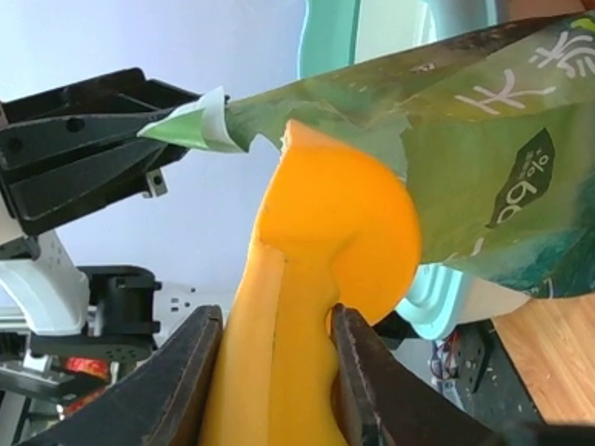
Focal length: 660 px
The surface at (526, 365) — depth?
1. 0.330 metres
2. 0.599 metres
2
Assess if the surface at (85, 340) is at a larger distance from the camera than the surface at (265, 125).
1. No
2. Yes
2
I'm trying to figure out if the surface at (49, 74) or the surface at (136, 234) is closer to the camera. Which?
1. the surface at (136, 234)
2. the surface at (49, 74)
2
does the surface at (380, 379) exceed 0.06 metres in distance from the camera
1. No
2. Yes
2
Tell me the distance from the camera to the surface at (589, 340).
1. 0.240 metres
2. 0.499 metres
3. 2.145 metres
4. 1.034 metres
2
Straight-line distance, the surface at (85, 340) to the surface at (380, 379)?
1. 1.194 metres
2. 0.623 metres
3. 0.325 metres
2
